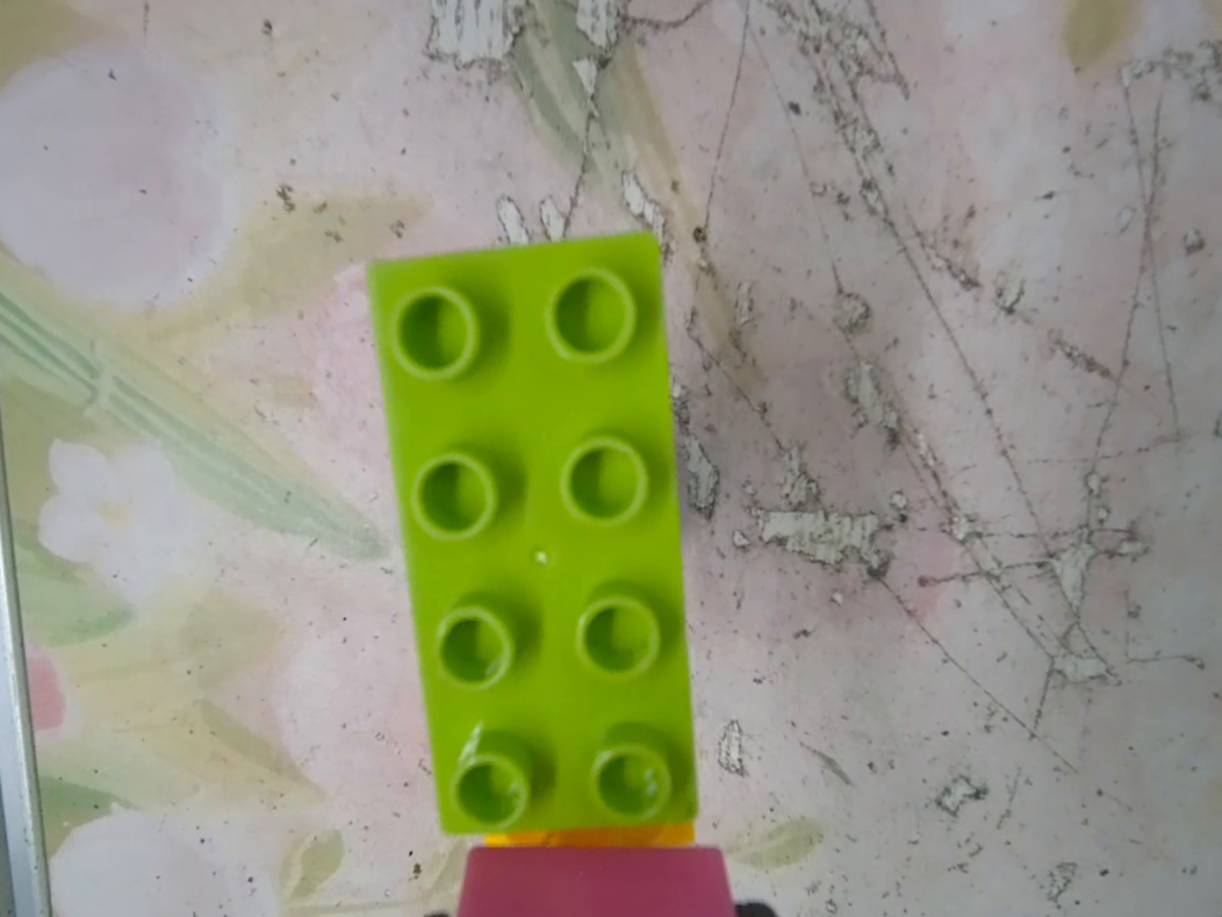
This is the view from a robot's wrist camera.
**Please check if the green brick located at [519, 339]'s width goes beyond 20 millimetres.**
Yes

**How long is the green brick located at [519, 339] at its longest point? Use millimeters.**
62 millimetres

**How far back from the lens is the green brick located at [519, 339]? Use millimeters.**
83 millimetres

